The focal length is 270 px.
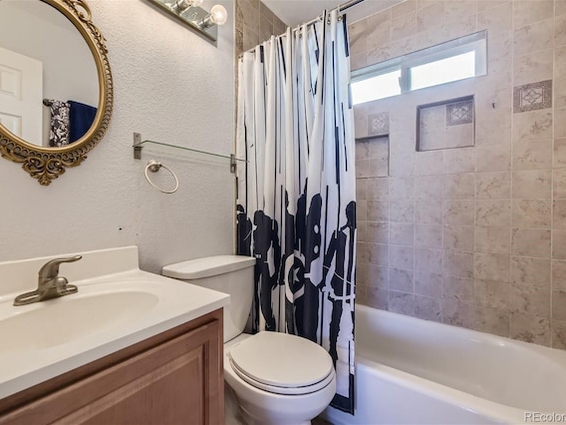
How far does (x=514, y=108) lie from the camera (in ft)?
5.15

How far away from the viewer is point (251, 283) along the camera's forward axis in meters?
1.46

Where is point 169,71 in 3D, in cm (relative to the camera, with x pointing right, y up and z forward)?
(-54, 67, 126)

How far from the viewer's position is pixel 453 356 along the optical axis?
1657 millimetres

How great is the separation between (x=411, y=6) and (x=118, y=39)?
1812mm

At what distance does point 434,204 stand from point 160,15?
1.86 meters

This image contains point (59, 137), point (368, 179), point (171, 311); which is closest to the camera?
point (171, 311)

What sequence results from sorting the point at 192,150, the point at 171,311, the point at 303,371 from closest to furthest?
1. the point at 171,311
2. the point at 303,371
3. the point at 192,150

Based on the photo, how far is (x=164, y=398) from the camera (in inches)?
25.0

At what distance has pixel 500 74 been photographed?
5.24ft

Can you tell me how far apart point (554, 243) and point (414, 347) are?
3.11ft

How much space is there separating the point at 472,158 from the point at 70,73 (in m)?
2.05

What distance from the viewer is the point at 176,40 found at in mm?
1298

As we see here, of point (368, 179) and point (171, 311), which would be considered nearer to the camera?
point (171, 311)

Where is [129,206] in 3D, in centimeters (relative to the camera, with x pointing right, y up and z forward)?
(-65, 3, 110)

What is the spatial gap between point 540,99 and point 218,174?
5.81 feet

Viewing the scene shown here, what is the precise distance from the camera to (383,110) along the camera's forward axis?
76.6 inches

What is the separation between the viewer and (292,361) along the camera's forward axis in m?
1.13

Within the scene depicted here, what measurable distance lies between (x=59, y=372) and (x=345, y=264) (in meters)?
1.06

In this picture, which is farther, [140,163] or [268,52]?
[268,52]

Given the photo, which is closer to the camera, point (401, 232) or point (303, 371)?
point (303, 371)

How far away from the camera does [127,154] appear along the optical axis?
110 centimetres

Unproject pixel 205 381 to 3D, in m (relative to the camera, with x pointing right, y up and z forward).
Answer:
(-0.21, -0.46, 0.73)
